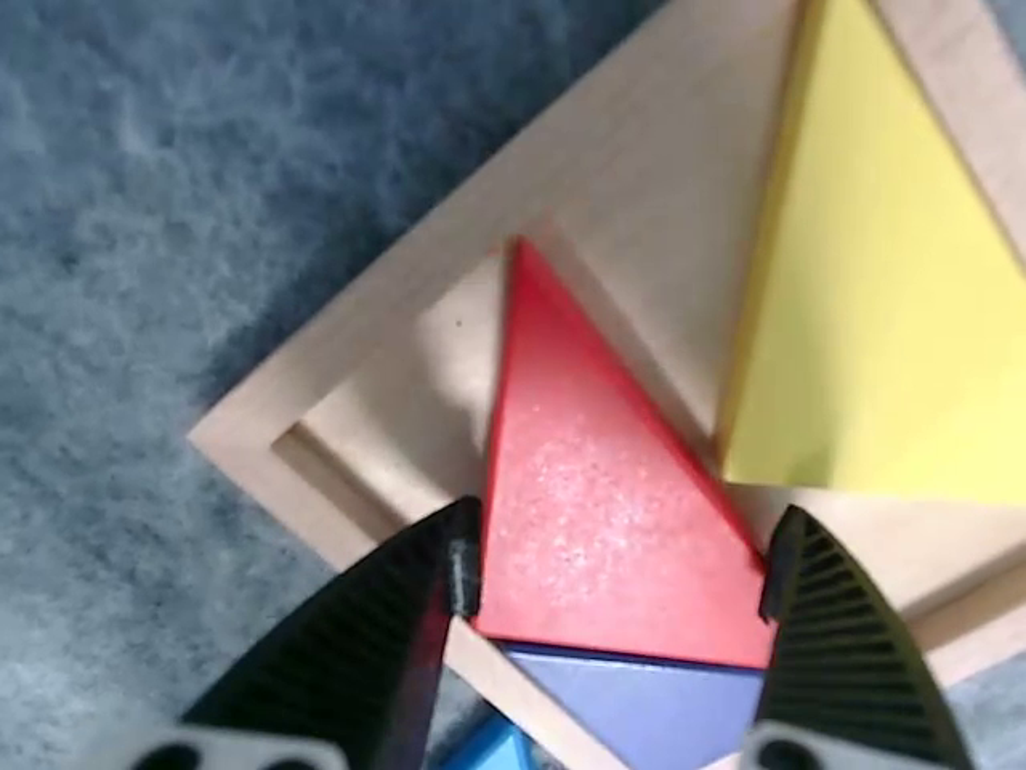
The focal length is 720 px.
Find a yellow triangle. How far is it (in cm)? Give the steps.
Pixel: (877, 380)
Opposite edges: (870, 490), (904, 67)
Size in the image = √((904 − 870)² + (490 − 67)²) = 424 px
Real size ≈ 6.2 cm
Distance from the camera = focal length × real size / size in the image = 720 × 6.2 / 424 = 10.5 cm
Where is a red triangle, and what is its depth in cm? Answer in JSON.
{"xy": [618, 552], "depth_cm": 12.3}
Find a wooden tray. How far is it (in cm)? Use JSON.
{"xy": [355, 432], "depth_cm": 11.9}
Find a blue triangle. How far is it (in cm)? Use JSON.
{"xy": [664, 714], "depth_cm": 13.8}
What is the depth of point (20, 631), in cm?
14.4
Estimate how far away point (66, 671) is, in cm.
14.8
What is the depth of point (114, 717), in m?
0.153
